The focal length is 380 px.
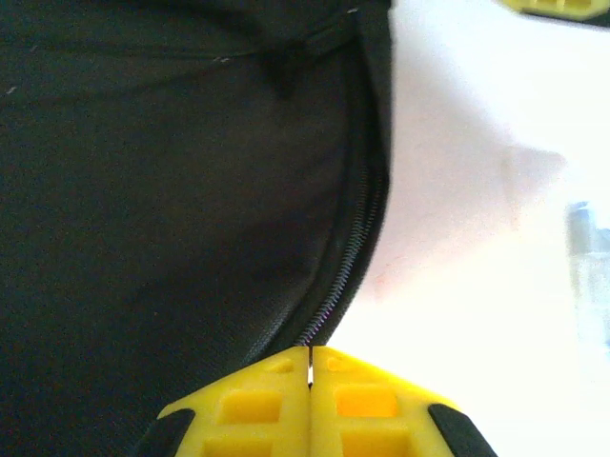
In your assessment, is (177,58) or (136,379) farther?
(177,58)

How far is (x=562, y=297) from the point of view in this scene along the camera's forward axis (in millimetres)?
250

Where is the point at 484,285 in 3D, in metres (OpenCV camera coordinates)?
(0.112, 0.037, 0.234)

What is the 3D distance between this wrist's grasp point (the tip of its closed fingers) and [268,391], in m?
0.024

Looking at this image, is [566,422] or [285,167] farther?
[566,422]

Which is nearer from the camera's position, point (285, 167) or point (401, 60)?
point (285, 167)

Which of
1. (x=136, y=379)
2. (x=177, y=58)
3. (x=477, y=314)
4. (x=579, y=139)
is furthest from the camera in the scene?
(x=579, y=139)

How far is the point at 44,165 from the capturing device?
17.2 centimetres

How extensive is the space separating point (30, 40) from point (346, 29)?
160 mm

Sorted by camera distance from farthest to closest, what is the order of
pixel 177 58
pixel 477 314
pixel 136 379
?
pixel 477 314
pixel 177 58
pixel 136 379

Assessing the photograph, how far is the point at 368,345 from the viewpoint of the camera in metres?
0.207

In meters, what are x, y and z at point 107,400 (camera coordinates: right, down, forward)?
(-0.088, 0.077, 0.164)

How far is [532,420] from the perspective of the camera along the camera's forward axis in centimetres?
23.2

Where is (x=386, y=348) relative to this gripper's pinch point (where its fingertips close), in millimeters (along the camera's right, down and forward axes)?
(44, 34, 117)

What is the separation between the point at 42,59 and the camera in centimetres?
17.7

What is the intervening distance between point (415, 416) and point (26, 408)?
0.559 ft

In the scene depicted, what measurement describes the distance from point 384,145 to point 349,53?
5.8cm

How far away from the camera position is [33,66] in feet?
0.577

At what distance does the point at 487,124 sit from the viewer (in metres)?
0.248

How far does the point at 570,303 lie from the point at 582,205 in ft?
0.226

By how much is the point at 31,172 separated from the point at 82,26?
0.076 metres

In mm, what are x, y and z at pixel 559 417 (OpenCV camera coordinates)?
(163, 123, 238)

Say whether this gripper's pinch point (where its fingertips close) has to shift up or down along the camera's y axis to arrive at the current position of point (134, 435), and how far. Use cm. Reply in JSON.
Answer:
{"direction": "down", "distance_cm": 5.7}

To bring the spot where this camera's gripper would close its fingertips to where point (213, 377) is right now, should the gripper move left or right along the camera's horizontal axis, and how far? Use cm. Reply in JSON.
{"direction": "left", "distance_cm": 4.4}

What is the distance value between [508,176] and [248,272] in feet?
0.605

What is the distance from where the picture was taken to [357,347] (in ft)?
0.674

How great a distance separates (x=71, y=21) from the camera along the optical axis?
0.590 ft
